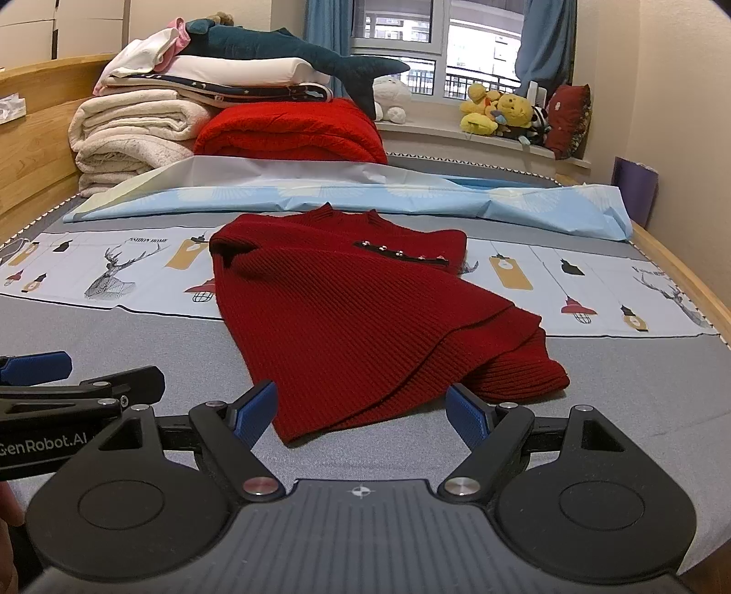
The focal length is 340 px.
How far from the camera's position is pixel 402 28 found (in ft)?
5.637

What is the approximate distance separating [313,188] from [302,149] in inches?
5.00

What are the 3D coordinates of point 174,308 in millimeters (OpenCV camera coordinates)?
(-291, 1, 478)

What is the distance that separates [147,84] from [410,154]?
1104 mm

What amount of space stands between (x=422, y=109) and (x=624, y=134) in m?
1.022

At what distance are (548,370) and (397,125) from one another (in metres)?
1.285

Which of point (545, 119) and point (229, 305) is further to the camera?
point (545, 119)

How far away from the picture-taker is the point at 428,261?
0.531 meters

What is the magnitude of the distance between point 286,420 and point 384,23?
244.2cm

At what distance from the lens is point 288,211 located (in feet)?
2.658

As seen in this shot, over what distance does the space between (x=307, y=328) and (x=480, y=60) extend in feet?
7.673

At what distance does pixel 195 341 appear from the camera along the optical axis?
1.384ft

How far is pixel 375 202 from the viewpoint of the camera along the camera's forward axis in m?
0.843

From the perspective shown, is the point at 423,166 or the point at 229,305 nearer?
the point at 229,305

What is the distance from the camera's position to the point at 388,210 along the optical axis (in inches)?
32.14

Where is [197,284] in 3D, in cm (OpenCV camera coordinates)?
(-27.9, -3.9, 53.5)

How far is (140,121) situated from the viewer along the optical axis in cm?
85.4

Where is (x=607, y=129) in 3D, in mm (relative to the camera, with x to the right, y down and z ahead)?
(1130, -818, 1120)

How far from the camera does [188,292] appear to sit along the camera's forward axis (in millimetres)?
514

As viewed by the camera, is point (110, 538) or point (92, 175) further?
point (92, 175)

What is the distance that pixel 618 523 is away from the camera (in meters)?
0.038

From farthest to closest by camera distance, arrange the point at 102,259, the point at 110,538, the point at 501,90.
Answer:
the point at 501,90 > the point at 102,259 > the point at 110,538

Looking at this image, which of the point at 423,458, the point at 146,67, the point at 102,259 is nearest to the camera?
the point at 423,458
